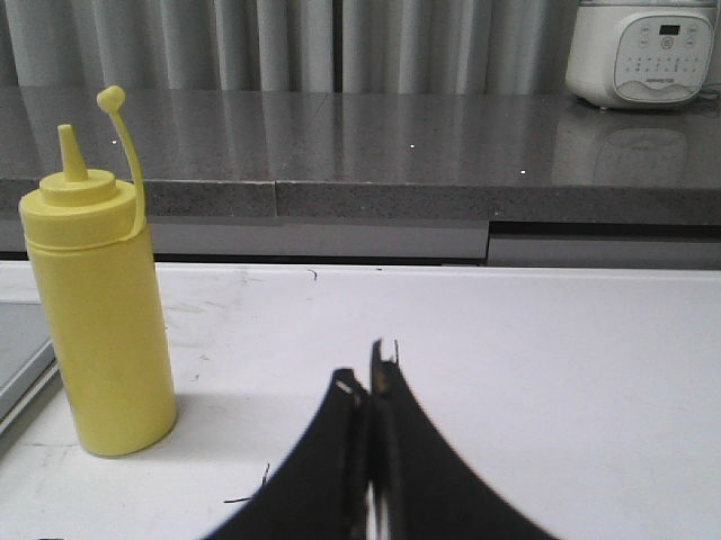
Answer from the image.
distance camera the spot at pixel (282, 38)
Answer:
I'd say 110.5 centimetres.
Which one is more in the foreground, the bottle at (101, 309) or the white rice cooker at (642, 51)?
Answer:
The bottle is nearer.
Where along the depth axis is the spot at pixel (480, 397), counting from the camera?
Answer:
That's 40.3 centimetres.
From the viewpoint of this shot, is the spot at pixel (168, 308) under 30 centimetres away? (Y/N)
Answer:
N.
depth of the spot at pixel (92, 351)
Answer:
The camera is 31.6 centimetres from the spot at pixel (92, 351).
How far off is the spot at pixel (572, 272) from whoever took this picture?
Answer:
I'd estimate 58.6 centimetres.
